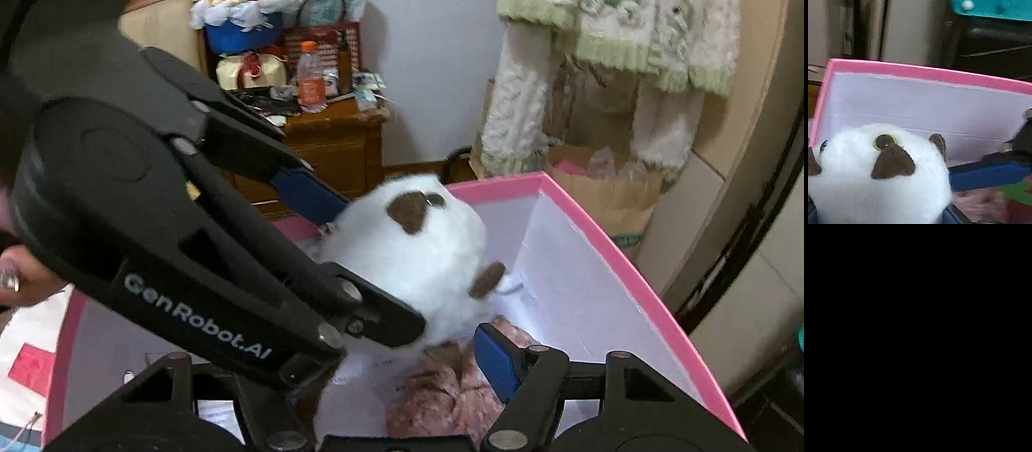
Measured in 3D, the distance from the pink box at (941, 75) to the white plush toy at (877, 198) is 0.135 m.
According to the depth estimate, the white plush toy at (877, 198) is 0.129 m from the camera.
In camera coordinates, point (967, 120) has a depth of 0.276 m.
